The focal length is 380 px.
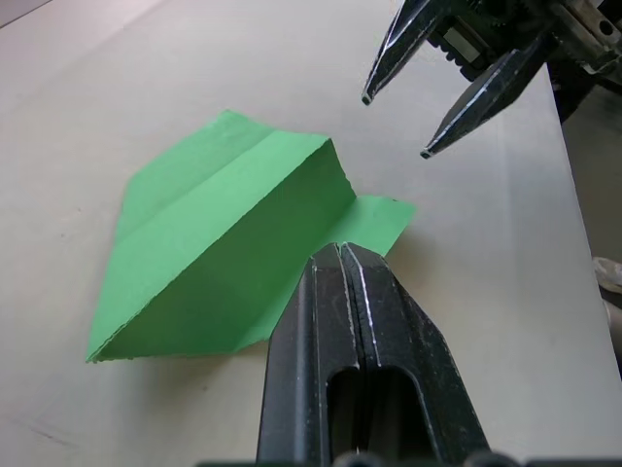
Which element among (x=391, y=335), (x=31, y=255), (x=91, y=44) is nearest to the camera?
(x=391, y=335)

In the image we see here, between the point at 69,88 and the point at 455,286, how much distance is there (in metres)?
0.234

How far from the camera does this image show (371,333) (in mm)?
62

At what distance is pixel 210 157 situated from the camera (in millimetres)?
194

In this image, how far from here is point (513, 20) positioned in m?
0.156

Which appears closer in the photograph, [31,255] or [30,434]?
[30,434]

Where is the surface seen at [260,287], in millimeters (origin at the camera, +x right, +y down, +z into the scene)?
(-19, 20, 143)

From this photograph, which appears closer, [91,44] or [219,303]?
[219,303]

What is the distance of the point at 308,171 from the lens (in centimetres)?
16.8

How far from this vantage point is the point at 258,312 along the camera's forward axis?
0.140m

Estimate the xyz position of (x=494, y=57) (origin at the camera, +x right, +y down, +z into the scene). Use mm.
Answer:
(80, -77, 167)

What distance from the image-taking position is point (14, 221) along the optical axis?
15.7cm

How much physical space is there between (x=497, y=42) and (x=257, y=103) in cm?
13.5

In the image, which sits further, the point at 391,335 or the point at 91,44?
the point at 91,44

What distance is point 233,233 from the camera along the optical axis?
0.147 meters

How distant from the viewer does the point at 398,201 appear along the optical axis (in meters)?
0.195

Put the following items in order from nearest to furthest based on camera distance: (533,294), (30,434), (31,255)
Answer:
(30,434)
(31,255)
(533,294)

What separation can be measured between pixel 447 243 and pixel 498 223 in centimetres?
4.2

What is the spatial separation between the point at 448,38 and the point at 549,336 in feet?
0.472

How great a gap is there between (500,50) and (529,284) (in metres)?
0.114

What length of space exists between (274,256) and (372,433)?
9.6 cm

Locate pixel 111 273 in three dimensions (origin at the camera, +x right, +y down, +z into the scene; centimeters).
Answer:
(-7.6, 1.6, 14.5)

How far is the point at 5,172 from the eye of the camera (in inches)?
6.72
